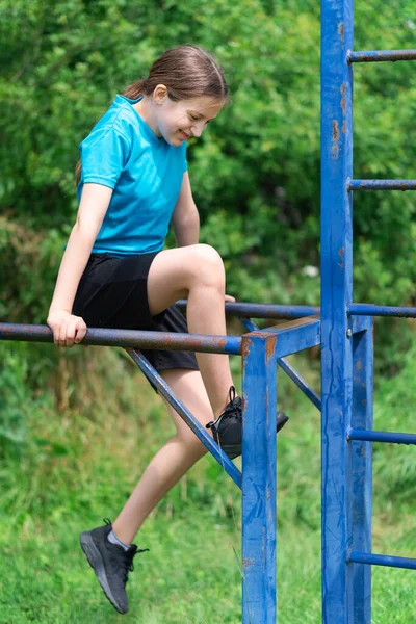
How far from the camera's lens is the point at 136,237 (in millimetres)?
5664

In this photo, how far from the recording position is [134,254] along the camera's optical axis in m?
5.63

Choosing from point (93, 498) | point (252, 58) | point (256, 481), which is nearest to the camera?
point (256, 481)

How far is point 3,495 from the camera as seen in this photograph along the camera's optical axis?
8.55 meters

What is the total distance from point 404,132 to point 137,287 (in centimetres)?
586

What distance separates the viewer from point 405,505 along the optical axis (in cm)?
863

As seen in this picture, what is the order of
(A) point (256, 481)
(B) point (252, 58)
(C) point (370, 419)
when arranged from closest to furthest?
(A) point (256, 481) < (C) point (370, 419) < (B) point (252, 58)

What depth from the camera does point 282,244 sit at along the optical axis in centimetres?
1174

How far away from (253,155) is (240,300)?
0.79 m

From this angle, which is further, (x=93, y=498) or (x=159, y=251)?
(x=93, y=498)

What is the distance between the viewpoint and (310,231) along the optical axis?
1154 cm

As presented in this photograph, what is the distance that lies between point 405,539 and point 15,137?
9.30ft

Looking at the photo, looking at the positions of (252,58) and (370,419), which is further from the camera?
(252,58)

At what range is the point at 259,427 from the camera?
4336 millimetres

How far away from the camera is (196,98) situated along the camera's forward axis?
17.6 ft

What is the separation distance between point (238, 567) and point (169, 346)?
3.10 meters

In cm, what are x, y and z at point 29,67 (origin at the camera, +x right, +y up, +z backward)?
(-86, 118, -977)

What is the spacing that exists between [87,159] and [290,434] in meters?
4.97

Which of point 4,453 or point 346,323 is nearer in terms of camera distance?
point 346,323

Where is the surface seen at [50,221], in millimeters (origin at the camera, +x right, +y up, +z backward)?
(-814, 470, -10445)

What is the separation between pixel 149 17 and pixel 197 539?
12.0 ft

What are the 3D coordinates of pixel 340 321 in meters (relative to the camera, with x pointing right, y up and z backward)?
(0.32, -0.02, -4.86)

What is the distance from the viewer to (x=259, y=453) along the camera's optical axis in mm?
4352
